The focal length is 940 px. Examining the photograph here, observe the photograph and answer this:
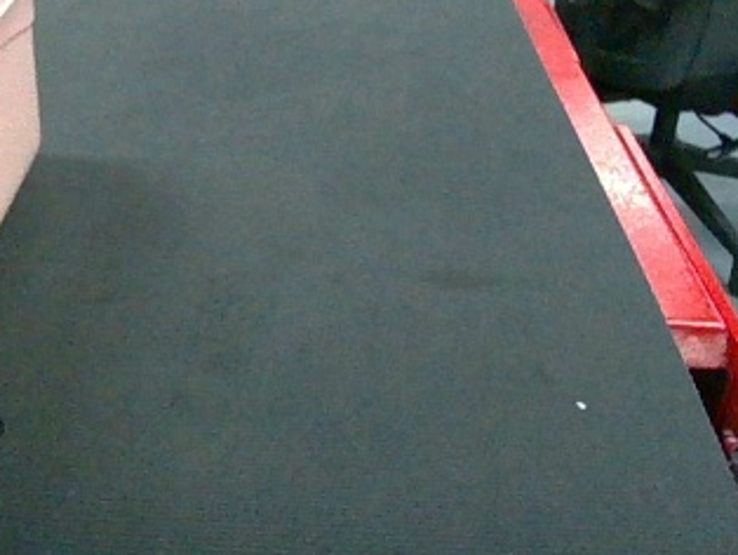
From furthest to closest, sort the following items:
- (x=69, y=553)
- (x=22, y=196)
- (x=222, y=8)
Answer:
(x=222, y=8)
(x=22, y=196)
(x=69, y=553)

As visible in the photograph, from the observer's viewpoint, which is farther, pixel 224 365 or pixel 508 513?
pixel 224 365

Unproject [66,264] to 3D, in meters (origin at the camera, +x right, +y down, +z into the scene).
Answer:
(-0.162, -0.007, 0.495)

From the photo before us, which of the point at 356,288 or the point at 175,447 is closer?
the point at 175,447

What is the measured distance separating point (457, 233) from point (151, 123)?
9.28 inches

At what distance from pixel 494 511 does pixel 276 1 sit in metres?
0.608

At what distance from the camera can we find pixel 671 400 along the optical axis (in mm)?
437

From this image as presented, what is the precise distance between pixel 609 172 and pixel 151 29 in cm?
40.7

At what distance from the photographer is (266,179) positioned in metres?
0.583

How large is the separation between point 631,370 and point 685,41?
4.561 feet

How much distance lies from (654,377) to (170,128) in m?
0.358

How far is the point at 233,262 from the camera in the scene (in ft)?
1.658

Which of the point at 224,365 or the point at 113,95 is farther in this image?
the point at 113,95

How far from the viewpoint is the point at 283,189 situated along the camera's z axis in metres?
0.575

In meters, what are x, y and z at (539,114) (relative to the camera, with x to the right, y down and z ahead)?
(0.120, -0.117, 0.683)

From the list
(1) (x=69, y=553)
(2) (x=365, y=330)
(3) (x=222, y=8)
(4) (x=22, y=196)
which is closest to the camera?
(1) (x=69, y=553)

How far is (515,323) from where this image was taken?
18.75 inches

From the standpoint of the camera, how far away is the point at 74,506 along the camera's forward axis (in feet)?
1.211

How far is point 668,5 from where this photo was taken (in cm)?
168.4

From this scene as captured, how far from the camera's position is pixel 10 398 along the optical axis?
0.410 meters

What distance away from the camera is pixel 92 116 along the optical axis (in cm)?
64.4

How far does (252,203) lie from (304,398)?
172 mm

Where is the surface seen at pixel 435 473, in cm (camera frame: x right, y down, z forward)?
(2.6, 8.0, 39.5)
